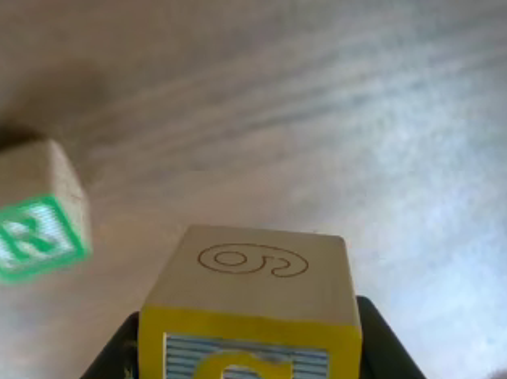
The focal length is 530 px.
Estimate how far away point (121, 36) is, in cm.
16.4
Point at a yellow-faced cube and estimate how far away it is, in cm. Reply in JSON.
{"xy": [247, 318], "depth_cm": 7.2}
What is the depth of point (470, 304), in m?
0.321
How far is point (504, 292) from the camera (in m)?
0.324
